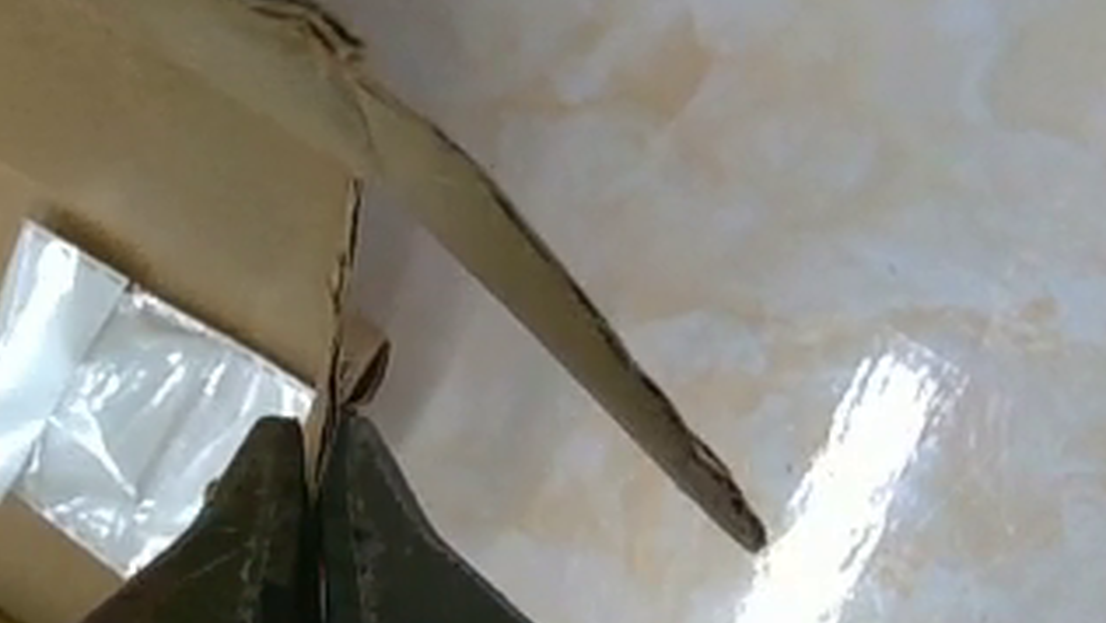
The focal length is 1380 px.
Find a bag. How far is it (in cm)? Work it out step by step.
Position in the image: (110, 425)
Edge pixels: (47, 519), (172, 308)
Apparent span = sqrt((172 - 47)^2 + (519 - 308)^2) = 245 px
Real span: about 4.8 cm
Depth = focal length * real span / apparent span = 1380 * 4.8 / 245 = 27.0 cm
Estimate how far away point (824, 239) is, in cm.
24.6
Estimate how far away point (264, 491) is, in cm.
11.7
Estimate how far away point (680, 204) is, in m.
0.25
